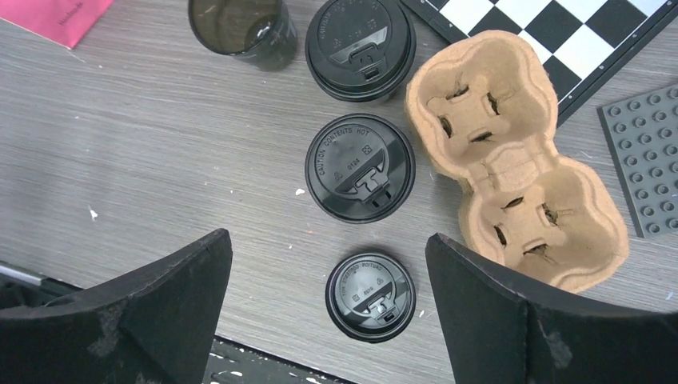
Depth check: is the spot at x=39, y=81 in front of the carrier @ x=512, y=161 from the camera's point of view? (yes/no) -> no
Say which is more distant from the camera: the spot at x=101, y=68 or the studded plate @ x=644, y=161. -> the spot at x=101, y=68
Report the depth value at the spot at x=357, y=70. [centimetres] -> 27.1 cm
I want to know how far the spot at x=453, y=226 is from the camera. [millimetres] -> 358 mm
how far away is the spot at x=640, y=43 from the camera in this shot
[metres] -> 0.303 m
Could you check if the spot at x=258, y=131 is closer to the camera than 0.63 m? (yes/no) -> yes
